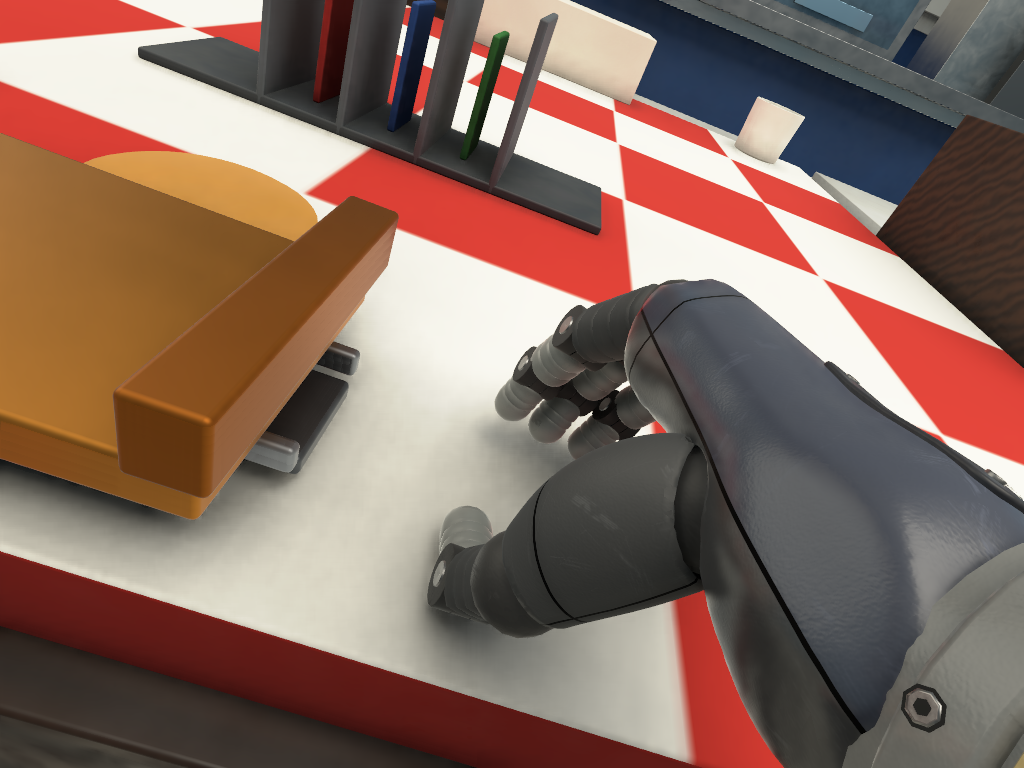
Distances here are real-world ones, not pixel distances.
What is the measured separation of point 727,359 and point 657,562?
0.04m

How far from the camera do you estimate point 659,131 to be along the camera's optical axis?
3.132 feet

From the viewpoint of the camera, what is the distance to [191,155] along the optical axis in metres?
0.29

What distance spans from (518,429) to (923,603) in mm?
177

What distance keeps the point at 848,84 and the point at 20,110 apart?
2398 millimetres

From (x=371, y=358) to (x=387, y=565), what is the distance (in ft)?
0.32

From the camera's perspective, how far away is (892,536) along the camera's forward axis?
67 millimetres

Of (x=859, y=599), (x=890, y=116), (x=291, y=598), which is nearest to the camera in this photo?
(x=859, y=599)

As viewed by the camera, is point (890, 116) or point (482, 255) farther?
point (890, 116)

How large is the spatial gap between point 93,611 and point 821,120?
2497mm

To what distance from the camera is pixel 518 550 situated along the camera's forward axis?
11.2 cm

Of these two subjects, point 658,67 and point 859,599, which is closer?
point 859,599

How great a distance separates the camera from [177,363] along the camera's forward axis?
0.12m

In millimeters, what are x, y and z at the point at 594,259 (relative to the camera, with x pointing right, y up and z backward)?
(58, 88, -409)

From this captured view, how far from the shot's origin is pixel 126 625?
149mm

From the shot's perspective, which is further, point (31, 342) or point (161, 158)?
point (161, 158)

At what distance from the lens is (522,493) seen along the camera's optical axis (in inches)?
8.17

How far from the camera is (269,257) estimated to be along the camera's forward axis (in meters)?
0.21

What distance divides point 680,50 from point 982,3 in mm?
1222

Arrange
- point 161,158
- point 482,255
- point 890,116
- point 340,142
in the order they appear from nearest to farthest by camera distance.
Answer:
1. point 161,158
2. point 482,255
3. point 340,142
4. point 890,116

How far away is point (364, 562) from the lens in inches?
6.51

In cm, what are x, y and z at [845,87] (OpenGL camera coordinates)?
(116.2, 103.3, -201.5)

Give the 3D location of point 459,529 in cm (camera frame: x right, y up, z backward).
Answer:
(-1.5, -4.1, -16.5)
